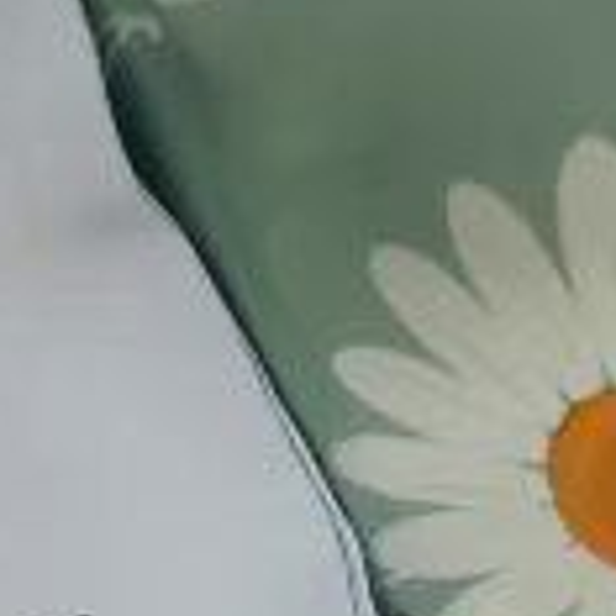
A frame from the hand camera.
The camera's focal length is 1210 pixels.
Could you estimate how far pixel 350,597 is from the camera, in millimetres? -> About 263 mm
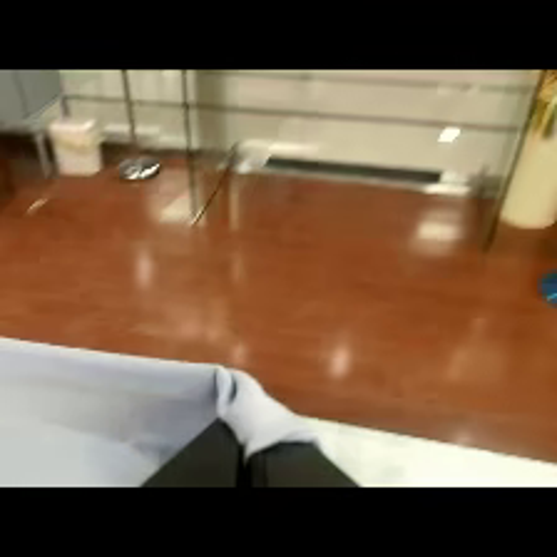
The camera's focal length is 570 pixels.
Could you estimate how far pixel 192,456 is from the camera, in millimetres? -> About 147 mm
